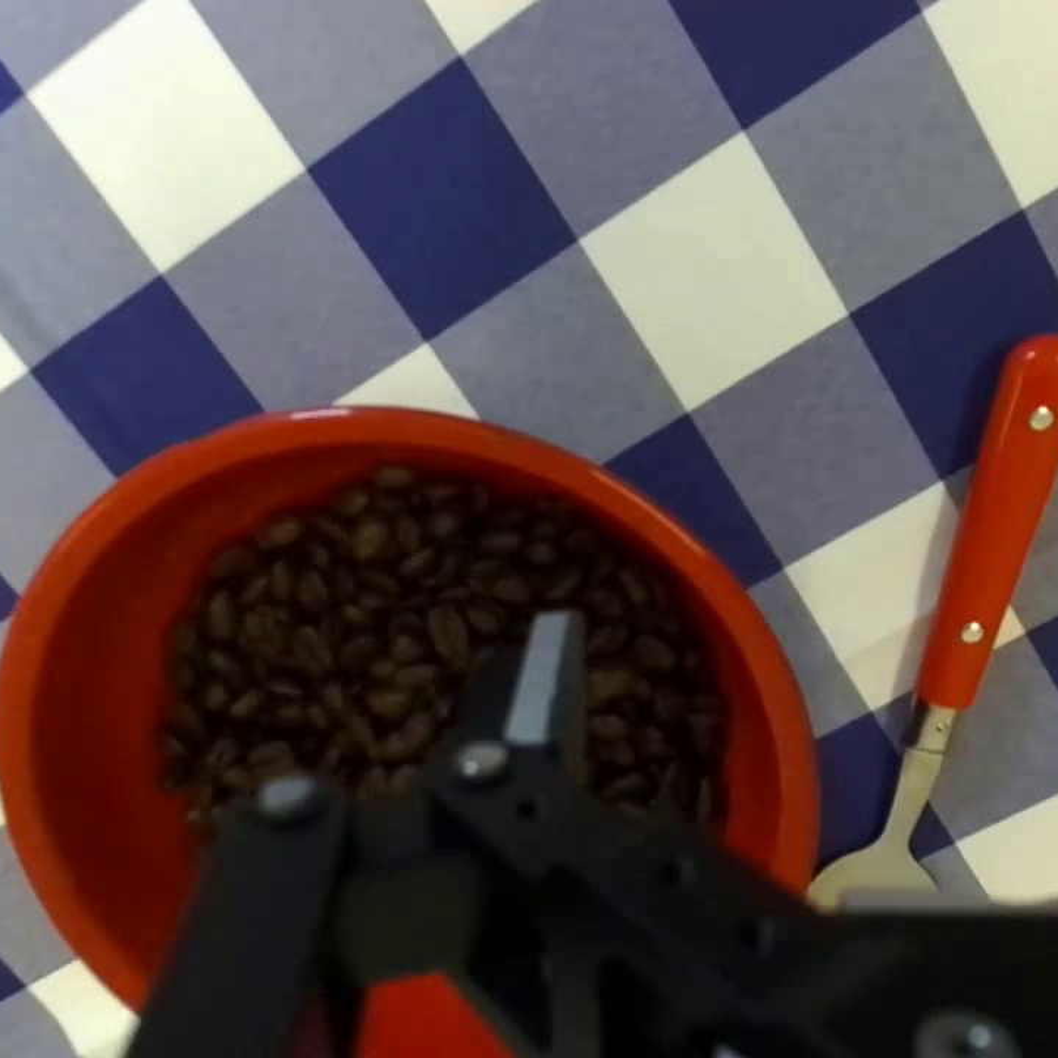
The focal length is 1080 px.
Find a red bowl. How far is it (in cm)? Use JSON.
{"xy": [99, 835], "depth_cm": 23.7}
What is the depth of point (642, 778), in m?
0.247
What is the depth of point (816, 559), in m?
0.257
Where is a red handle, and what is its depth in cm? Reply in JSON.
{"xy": [1045, 372], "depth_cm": 22.9}
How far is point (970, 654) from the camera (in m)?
0.251
